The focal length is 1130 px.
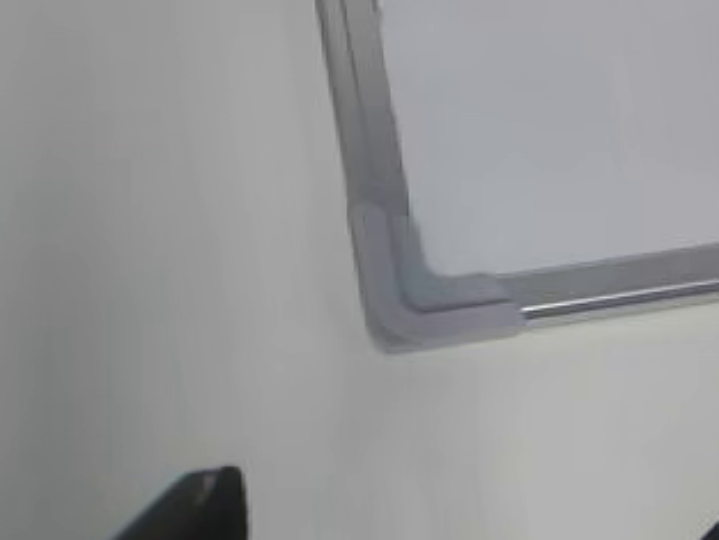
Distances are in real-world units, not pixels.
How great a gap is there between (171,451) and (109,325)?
0.045 m

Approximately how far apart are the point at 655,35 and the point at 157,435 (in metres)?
0.212

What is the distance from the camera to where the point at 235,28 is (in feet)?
1.274

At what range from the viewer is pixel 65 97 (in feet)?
1.253

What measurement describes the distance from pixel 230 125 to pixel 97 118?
0.043 meters

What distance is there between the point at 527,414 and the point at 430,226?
0.224ft

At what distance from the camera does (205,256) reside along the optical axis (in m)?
0.369

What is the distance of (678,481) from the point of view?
0.353 metres

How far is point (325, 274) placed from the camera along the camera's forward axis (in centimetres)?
36.8

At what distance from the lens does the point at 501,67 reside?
0.380 metres

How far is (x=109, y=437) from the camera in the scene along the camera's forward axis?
355mm

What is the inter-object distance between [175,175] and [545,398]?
0.140 m

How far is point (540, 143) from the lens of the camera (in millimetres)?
373

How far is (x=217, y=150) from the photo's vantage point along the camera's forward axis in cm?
37.8

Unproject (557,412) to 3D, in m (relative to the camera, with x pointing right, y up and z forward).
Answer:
(0.063, -0.046, 0.358)

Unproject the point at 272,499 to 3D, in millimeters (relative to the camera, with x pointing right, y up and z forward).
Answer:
(-26, -70, 351)

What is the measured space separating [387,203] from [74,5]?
126 millimetres

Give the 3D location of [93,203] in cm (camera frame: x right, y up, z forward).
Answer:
(-8.5, 2.2, 37.3)
